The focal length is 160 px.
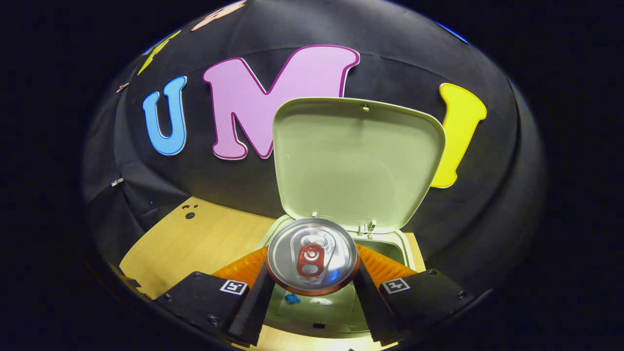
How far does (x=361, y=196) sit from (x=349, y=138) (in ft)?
0.273

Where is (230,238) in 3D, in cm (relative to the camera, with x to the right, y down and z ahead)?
(-30.6, 24.4, 49.7)

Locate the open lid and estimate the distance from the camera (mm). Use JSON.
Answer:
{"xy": [358, 163], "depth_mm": 165}

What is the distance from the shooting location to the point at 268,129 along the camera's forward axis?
30.9 centimetres

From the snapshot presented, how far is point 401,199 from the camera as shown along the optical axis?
0.575 feet

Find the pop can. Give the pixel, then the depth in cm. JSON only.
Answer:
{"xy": [313, 256], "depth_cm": 7.9}

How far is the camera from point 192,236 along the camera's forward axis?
46.4cm

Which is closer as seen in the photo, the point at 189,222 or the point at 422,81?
the point at 422,81

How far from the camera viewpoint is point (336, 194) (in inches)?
7.70

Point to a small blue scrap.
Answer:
(291, 298)

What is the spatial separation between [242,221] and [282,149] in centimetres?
53.9

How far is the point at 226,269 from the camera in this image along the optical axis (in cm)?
8.0

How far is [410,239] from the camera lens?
0.467 metres

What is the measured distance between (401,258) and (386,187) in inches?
4.48

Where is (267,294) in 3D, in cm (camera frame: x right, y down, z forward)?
(-2.9, 8.3, 7.3)

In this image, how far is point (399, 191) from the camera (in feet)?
0.560

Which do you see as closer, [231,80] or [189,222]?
[231,80]

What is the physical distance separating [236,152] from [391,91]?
0.380m

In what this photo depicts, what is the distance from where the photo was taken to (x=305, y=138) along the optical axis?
6.40 inches

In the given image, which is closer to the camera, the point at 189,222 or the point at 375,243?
the point at 375,243
